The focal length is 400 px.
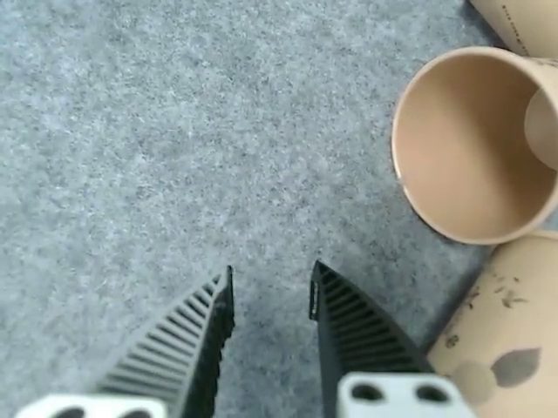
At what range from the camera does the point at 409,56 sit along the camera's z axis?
0.203 m

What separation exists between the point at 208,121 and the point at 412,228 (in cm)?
11.1

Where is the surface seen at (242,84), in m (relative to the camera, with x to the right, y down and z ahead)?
(-0.014, -0.061, 0.202)

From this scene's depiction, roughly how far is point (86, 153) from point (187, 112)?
53 millimetres

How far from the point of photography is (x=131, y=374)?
86mm

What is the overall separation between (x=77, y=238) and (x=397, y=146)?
158 millimetres

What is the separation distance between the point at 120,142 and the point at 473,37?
7.37 inches

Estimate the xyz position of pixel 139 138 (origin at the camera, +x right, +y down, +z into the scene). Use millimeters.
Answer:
(-64, -32, 196)

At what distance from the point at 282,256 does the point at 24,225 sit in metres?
0.123

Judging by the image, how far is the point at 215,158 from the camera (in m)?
0.192

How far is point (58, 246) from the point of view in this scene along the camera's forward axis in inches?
7.27

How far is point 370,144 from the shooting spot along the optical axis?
7.59 inches

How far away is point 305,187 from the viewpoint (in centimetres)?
19.1

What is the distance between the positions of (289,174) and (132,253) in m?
0.082

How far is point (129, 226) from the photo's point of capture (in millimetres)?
185

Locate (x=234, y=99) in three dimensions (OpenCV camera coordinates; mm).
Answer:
(-17, -52, 200)

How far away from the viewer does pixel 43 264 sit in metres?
0.183

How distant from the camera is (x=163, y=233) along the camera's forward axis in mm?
184
